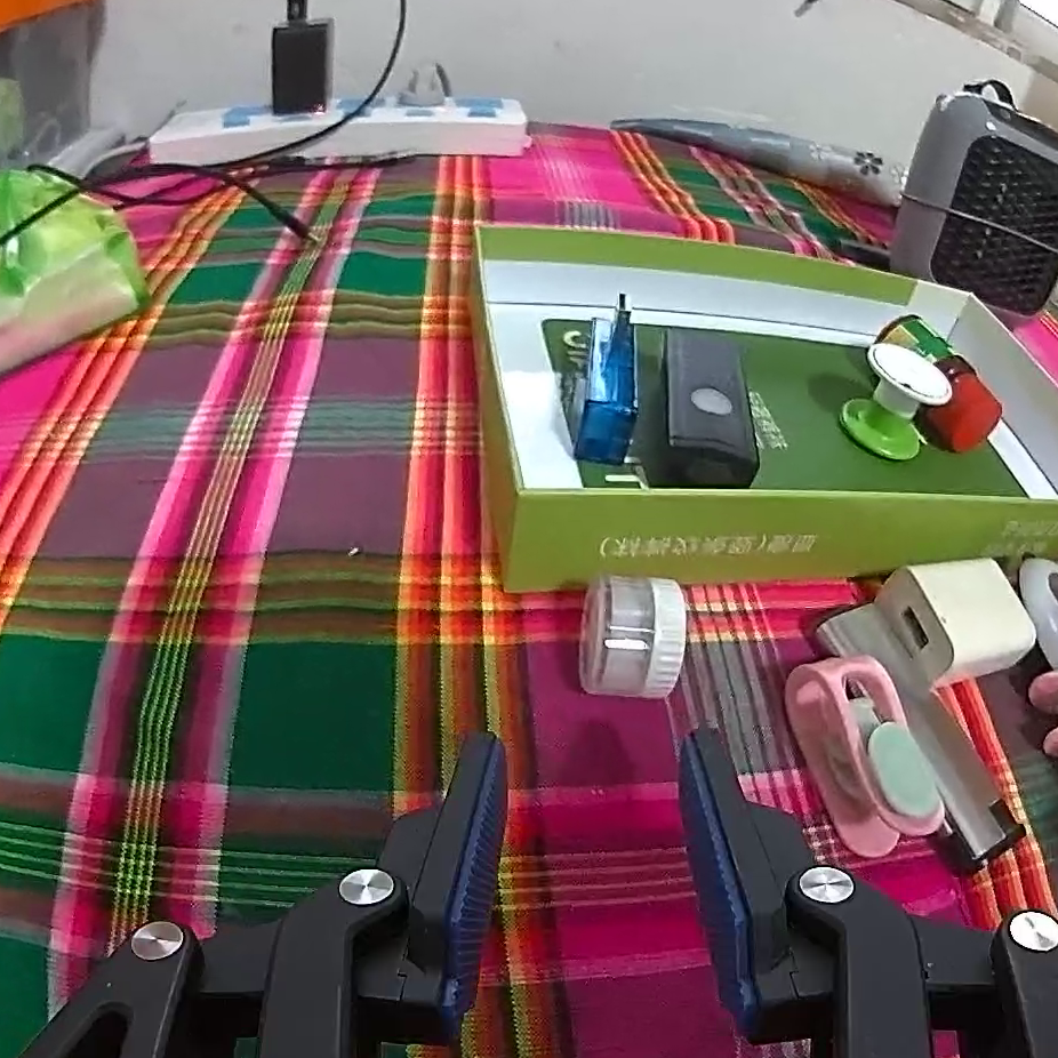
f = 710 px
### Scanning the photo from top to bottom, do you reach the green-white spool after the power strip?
yes

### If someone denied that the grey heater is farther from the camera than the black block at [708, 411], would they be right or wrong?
wrong

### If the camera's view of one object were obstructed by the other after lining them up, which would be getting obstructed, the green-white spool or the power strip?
the power strip

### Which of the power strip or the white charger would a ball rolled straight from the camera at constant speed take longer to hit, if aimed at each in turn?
the power strip

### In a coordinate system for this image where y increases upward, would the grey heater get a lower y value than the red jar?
no

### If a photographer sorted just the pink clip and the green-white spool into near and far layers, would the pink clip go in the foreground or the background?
the foreground

